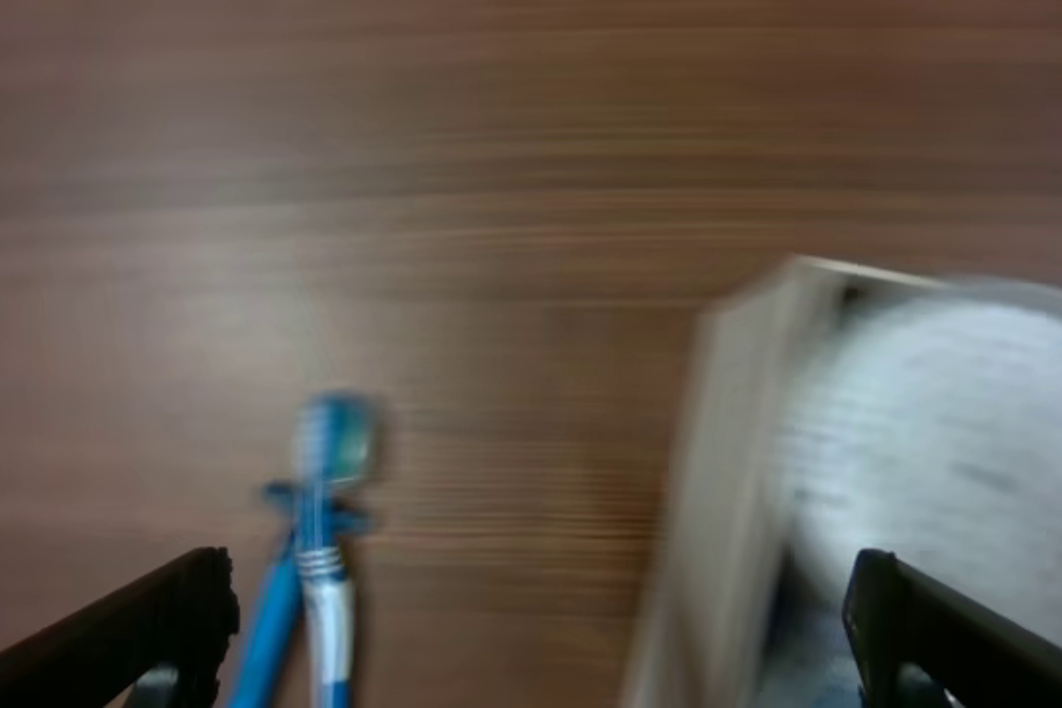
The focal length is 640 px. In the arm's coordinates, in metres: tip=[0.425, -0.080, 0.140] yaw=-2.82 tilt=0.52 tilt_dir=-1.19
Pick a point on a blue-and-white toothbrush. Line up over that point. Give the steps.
Blue-and-white toothbrush: pixel (335, 425)
Spot straight below the gripper: (556, 469)
Offset right in the image ≈ -0.085 m
Offset up in the image ≈ 0.016 m
Image right, in the arm's axes = (cos(yaw), sin(yaw)) = (cos(-2.82), sin(-2.82)) = (-0.949, -0.316)
Image up, in the arm's axes = (-sin(yaw), cos(yaw)) = (0.316, -0.949)
Move = offset right · image right + offset up · image up = -0.085 · (-0.949, -0.316) + 0.016 · (0.316, -0.949) = (0.086, 0.012) m
Target = tip + move = (0.425, -0.080) + (0.086, 0.012) = (0.511, -0.068) m
Length of the move = √(0.086² + 0.012²) = 0.087 m
Lined up already (within 0.02 m)? 0.087 ≥ 0.02, so no
